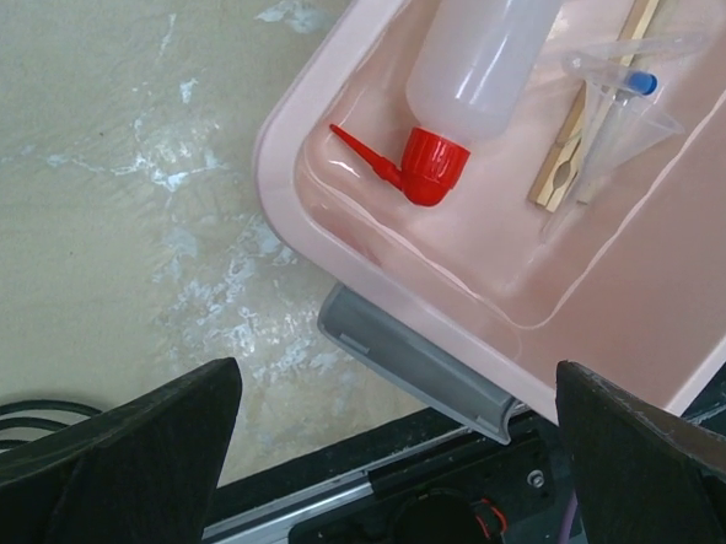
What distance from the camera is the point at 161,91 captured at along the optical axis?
0.291 meters

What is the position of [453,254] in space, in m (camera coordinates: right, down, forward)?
(0.060, -0.011, 0.343)

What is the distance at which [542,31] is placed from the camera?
0.869ft

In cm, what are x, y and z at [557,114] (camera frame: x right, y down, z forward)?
(12.3, -10.0, 32.6)

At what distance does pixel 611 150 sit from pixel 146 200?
0.283 meters

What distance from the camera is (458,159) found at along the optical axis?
0.923 feet

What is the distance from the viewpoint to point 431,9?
0.980 ft

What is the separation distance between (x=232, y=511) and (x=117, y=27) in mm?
302

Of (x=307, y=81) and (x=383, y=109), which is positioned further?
(x=383, y=109)

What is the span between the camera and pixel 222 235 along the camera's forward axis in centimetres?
31.7

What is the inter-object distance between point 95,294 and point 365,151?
0.172 m

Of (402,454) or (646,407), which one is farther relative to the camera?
(402,454)

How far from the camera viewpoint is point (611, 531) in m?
0.099

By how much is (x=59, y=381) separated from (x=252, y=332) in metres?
0.112

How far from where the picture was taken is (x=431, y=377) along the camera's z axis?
0.702ft

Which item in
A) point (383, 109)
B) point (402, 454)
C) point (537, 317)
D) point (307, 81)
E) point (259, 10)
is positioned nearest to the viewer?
point (307, 81)

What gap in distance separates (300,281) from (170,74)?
0.435ft

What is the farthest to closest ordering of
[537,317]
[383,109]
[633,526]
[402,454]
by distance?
[402,454] > [537,317] > [383,109] > [633,526]

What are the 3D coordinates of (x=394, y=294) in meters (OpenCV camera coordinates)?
(0.012, 0.008, 0.187)

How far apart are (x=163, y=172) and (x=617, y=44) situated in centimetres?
28.2

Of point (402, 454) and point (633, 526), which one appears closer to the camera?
point (633, 526)

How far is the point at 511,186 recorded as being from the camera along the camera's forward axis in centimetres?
33.5

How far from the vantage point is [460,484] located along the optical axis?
0.388m
